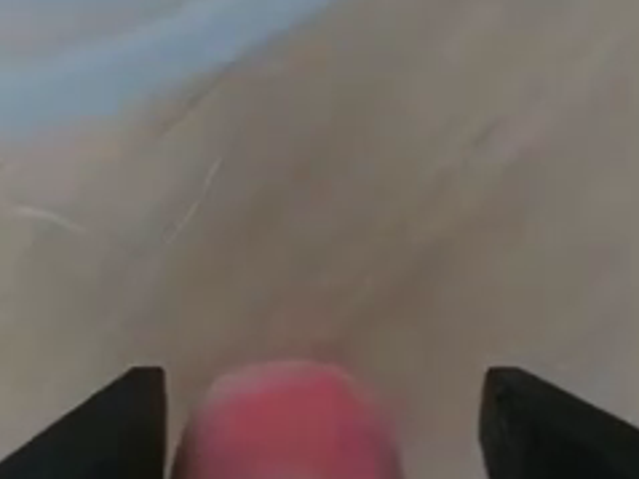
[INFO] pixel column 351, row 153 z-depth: 113 mm
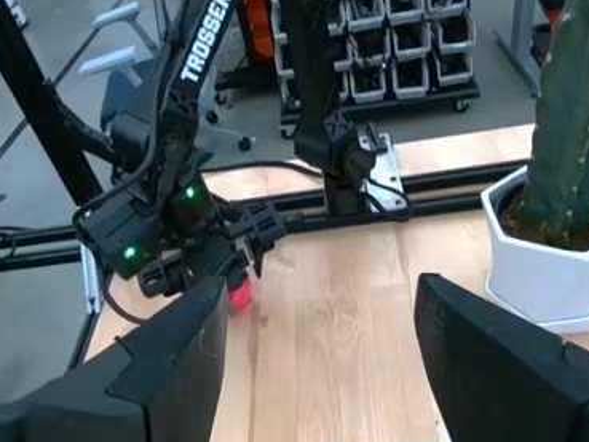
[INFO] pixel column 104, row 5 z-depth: 4392 mm
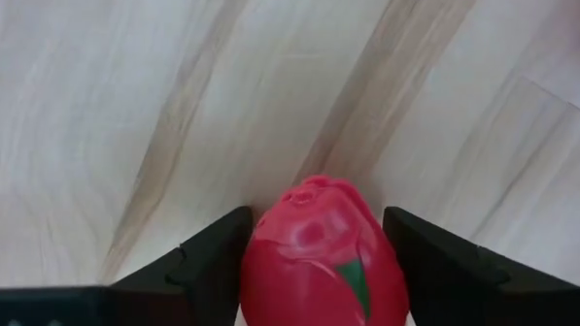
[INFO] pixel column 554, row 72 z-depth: 99 mm
